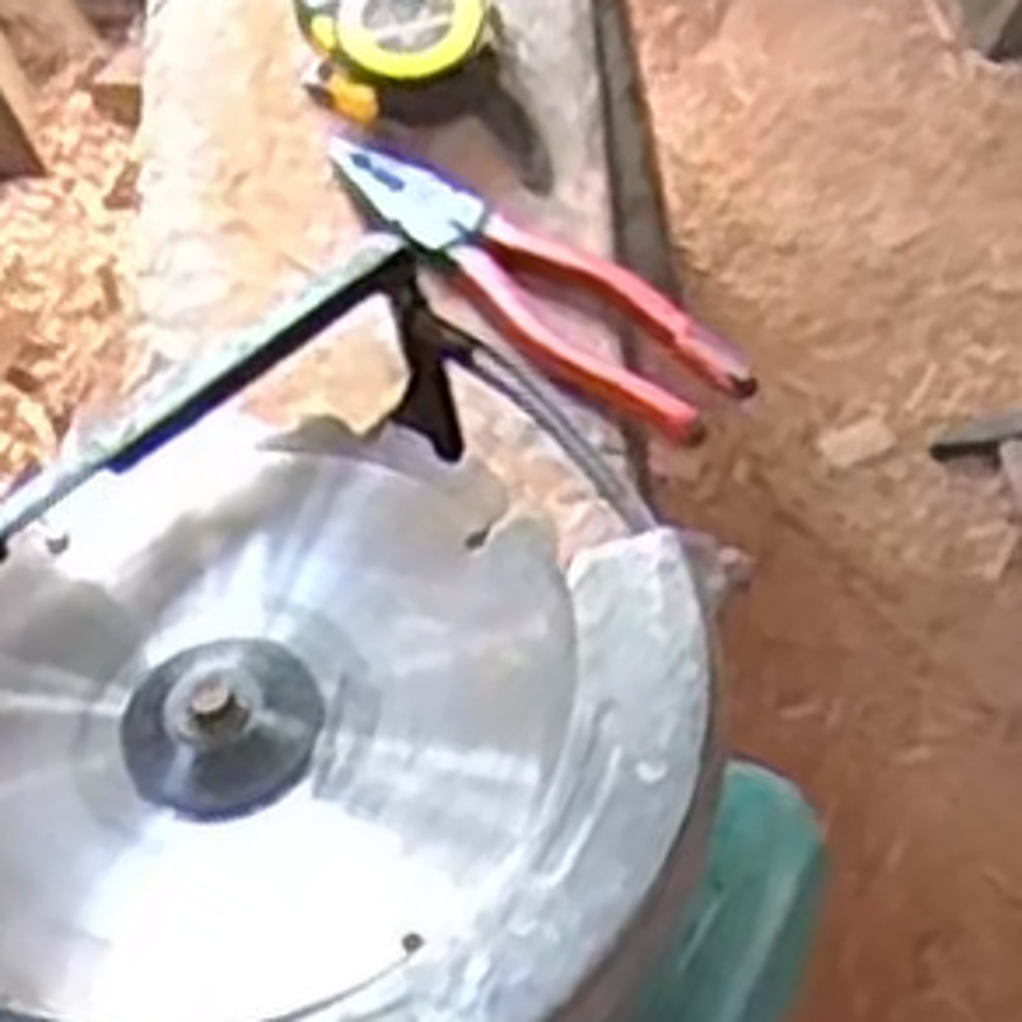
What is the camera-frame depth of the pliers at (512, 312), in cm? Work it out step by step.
Opposite edges: (329, 151), (749, 397)
True size across the line of sight ≈ 17.7 cm
Apparent size = sqrt((749 - 329)^2 + (397 - 151)^2) = 487 px
Focal length ≈ 2360 px
Depth = focal length * true size / apparent size = 2360 * 17.7 / 487 = 85.8 cm
